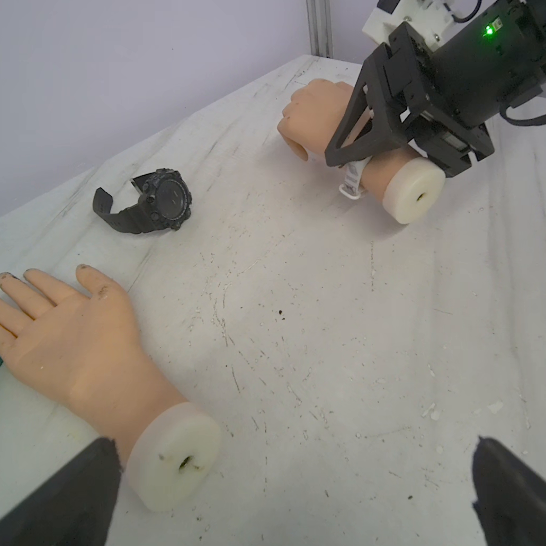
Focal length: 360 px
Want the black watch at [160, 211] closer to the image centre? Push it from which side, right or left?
left
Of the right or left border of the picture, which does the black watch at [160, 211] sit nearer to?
left
